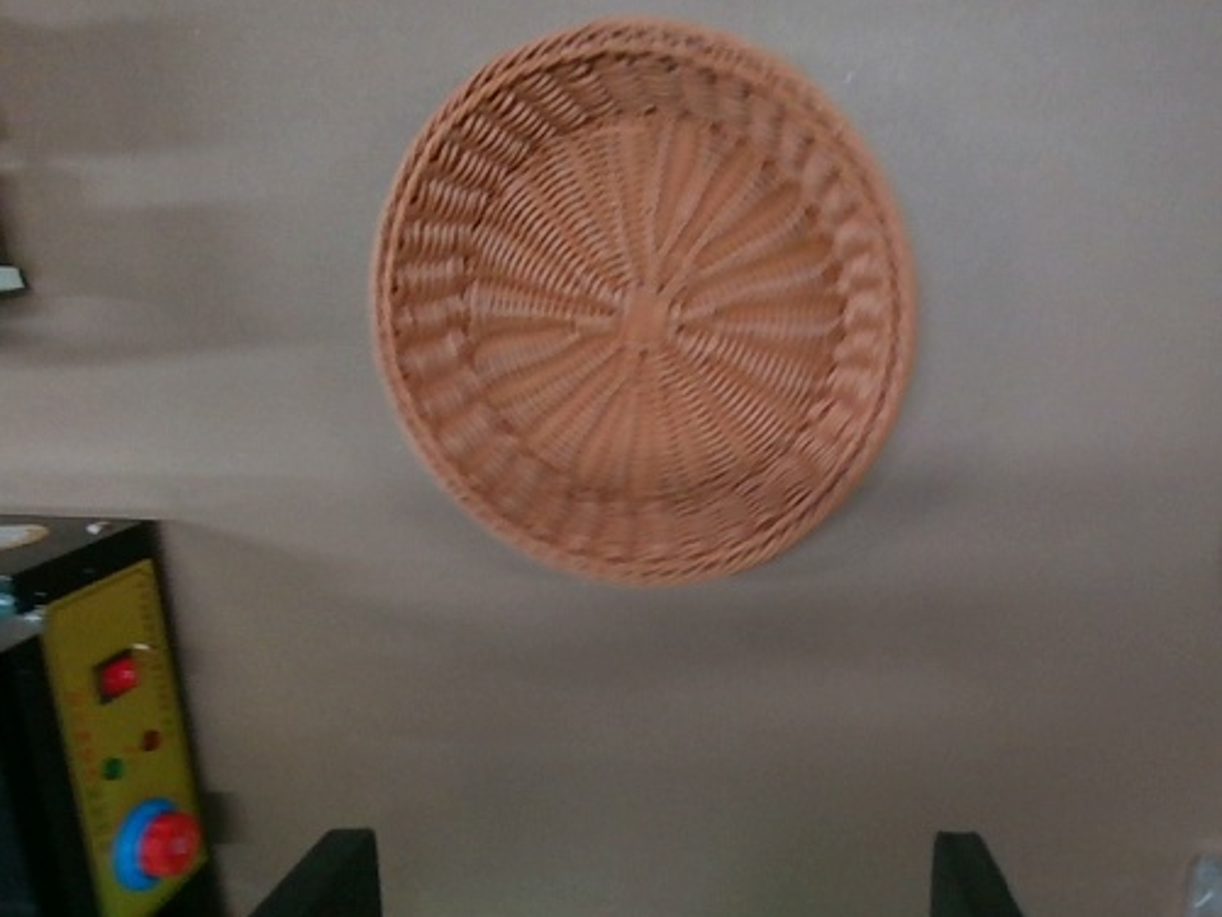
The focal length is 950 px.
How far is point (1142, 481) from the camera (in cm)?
56.0
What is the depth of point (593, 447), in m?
0.572
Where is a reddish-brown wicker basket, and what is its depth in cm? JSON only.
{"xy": [647, 330], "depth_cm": 54.8}
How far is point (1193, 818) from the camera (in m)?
0.621
